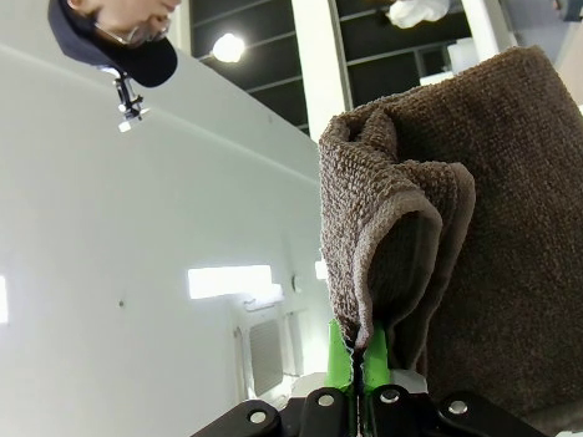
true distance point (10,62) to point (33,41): 0.2 m
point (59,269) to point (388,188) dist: 1.9 m
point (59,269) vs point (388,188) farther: point (59,269)
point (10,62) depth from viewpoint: 1.6 m
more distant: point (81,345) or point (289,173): point (289,173)
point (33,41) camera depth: 1.7 m
